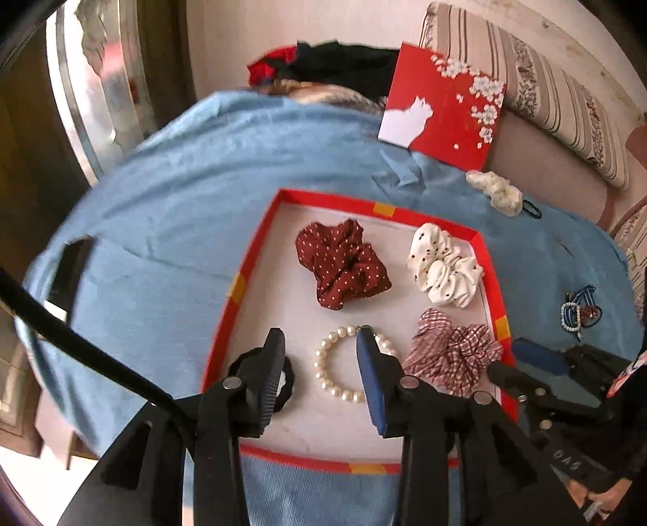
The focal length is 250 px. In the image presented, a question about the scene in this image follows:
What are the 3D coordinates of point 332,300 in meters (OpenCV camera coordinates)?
(0.008, 0.024, 0.203)

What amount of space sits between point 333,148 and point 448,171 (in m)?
0.226

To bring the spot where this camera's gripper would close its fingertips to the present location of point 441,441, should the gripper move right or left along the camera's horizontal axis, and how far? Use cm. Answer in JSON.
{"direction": "right", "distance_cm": 3.3}

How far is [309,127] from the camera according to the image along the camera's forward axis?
0.445 meters

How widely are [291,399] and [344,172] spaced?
0.312 meters

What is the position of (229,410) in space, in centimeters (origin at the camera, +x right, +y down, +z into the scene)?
(-2.9, 4.3, 6.4)

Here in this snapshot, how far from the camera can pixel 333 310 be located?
219 mm

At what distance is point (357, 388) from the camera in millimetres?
181

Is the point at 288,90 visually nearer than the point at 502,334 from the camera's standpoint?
No

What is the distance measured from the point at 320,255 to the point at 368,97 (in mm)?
539

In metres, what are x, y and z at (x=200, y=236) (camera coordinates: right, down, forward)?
(-0.142, -0.041, 0.264)

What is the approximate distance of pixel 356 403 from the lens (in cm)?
17.4

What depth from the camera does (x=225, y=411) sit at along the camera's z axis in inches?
2.47

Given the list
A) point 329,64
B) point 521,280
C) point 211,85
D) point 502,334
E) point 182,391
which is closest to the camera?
point 182,391

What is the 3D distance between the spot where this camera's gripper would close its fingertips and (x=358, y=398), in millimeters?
81

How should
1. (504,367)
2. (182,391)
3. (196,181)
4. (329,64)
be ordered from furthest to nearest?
1. (329,64)
2. (196,181)
3. (182,391)
4. (504,367)

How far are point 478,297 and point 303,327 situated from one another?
198mm

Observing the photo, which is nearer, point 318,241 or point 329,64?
point 318,241

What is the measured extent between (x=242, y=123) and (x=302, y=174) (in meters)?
0.246

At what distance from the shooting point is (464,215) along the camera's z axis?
0.326m

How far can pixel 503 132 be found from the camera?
0.412 metres

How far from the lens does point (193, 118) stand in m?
0.455

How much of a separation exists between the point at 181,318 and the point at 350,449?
185 millimetres

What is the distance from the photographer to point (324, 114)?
46.4 centimetres

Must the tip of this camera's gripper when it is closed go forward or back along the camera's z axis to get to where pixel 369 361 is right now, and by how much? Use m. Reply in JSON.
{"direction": "back", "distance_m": 0.039}

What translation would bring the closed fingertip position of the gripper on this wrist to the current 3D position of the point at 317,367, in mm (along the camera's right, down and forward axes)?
(-3, 40, 53)

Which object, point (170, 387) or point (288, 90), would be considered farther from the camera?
point (288, 90)
